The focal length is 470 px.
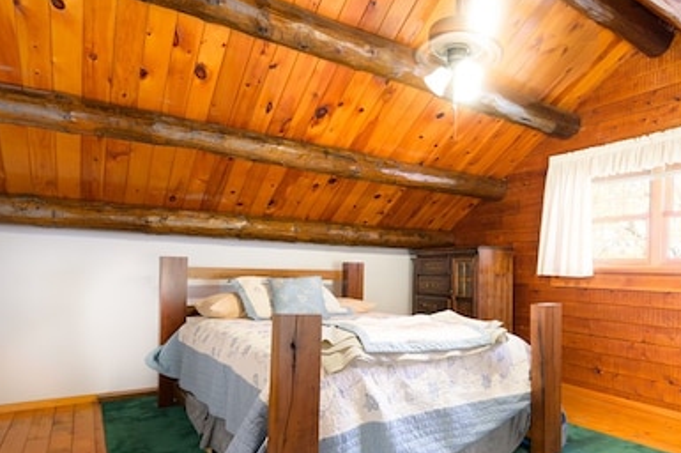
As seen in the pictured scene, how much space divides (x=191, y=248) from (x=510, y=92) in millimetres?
2782

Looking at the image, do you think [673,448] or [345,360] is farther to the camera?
[673,448]

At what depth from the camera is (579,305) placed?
3570 mm

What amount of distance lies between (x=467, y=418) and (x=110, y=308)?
2.81m

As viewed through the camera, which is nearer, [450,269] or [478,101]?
[478,101]

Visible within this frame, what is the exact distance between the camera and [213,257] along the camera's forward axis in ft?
13.4

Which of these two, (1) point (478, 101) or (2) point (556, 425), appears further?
(1) point (478, 101)

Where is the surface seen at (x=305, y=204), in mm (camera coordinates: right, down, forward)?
(-256, -170, 4108)

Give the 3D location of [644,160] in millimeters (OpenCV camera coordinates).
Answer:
(2236, -493, 3130)

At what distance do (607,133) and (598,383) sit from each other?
6.61ft

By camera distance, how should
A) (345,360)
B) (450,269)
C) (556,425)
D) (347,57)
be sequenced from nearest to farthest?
1. (345,360)
2. (556,425)
3. (347,57)
4. (450,269)

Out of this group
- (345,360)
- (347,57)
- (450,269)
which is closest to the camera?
(345,360)

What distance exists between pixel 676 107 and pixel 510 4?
4.83ft

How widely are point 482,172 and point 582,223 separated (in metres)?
1.08

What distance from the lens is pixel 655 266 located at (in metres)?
3.06

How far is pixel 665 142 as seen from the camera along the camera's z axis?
9.87 feet

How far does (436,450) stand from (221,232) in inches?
102

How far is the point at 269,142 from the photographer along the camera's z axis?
3.38m

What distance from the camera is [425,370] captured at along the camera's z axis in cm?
207

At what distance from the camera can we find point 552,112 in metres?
3.61

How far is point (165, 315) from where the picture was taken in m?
3.55

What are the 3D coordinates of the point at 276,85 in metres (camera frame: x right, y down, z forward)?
(-0.35, -0.84, 3.04)

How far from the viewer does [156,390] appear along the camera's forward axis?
3866 mm
